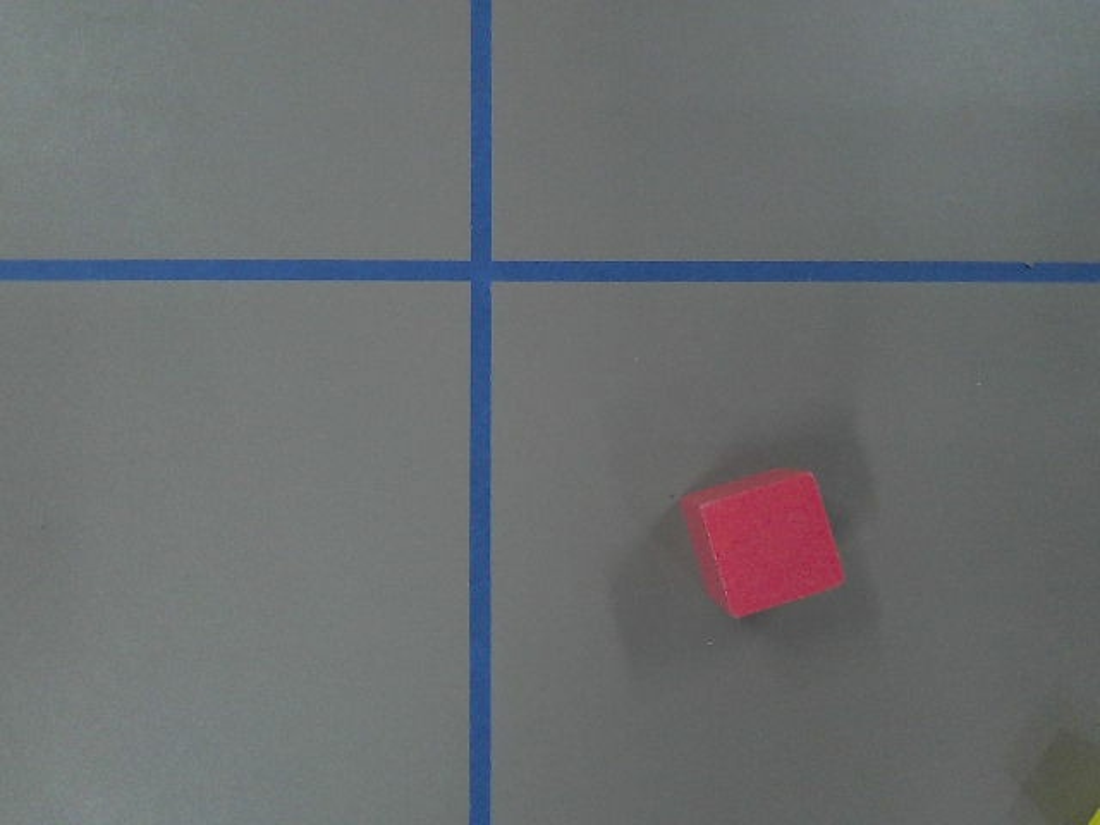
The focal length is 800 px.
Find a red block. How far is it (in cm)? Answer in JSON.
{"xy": [762, 533], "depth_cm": 33.4}
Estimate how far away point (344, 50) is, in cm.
38.9
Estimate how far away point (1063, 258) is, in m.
0.39
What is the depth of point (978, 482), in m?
0.39
